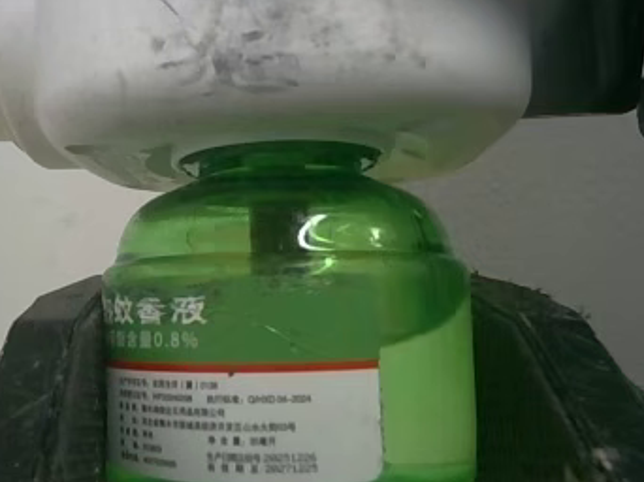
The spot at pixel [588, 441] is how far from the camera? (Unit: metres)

The depth is 0.065 m.

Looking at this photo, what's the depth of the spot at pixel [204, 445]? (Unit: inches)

Its depth is about 2.8 in.

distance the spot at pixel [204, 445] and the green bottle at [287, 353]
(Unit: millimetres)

Somewhere around 12 mm.

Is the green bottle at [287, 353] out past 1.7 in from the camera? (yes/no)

Yes.

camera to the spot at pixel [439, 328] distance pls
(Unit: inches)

Roughly 3.0 in.

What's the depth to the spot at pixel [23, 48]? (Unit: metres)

Close to 0.073 m.

